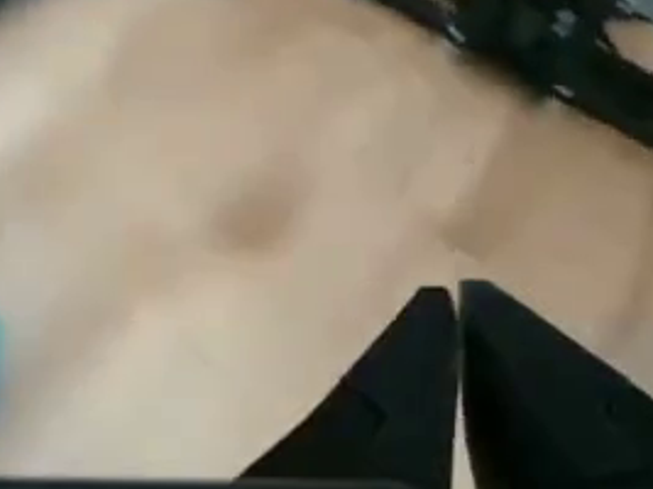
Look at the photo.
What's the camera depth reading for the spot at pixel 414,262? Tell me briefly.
Roughly 57.7cm.

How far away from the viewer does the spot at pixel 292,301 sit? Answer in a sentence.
I'd say 53.8cm.

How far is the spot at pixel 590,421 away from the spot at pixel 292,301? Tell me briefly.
~47.4cm

